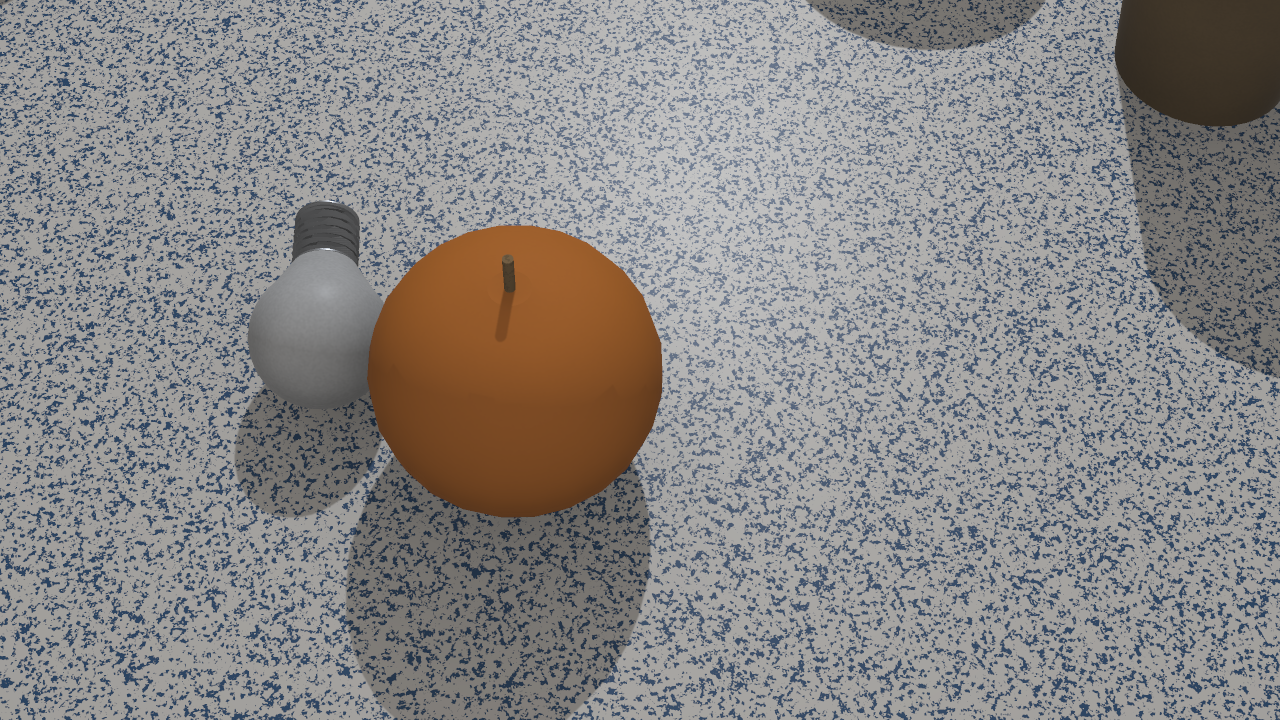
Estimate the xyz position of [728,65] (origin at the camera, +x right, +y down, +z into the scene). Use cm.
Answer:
(2.6, -8.6, 50.0)

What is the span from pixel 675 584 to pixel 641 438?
0.038 metres

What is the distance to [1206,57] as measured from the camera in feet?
1.526

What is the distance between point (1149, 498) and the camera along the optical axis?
41.6cm

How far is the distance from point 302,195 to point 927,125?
6.98 inches

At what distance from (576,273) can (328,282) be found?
6.8cm

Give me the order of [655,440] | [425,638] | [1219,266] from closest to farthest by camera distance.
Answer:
1. [425,638]
2. [655,440]
3. [1219,266]

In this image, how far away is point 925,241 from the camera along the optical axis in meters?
0.463

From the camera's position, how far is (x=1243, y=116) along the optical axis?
1.595 feet

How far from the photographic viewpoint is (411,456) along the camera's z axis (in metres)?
0.379

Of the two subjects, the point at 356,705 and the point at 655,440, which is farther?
the point at 655,440

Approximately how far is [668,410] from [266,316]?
0.102 m

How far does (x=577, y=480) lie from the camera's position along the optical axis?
0.378 m

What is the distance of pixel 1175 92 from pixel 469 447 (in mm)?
239

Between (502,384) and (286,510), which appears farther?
(286,510)

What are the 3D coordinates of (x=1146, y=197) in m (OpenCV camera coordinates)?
(0.140, -0.045, 0.473)

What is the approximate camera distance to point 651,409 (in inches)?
15.21

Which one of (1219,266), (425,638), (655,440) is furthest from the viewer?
(1219,266)

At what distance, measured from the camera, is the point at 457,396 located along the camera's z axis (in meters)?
0.366

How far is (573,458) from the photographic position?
1.223 ft

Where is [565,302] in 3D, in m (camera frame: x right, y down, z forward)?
(-0.016, -0.013, 0.371)

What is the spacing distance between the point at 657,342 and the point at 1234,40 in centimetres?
18.7
